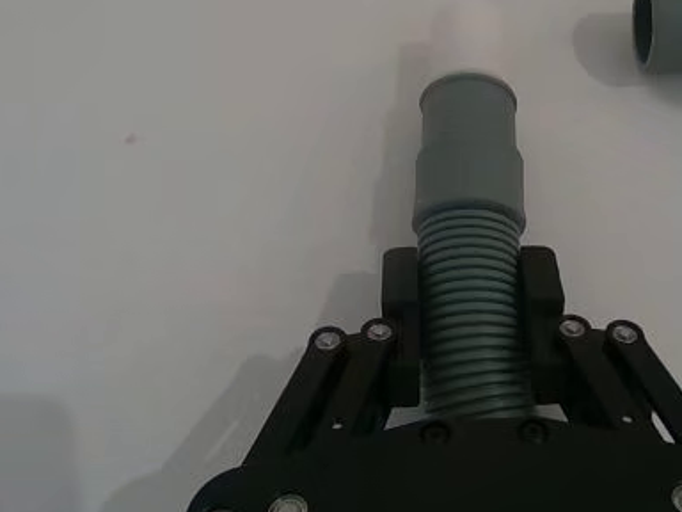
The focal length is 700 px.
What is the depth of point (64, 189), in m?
0.141
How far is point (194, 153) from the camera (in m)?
0.149
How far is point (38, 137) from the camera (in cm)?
14.6
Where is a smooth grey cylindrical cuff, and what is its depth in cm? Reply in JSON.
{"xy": [467, 144], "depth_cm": 14.9}
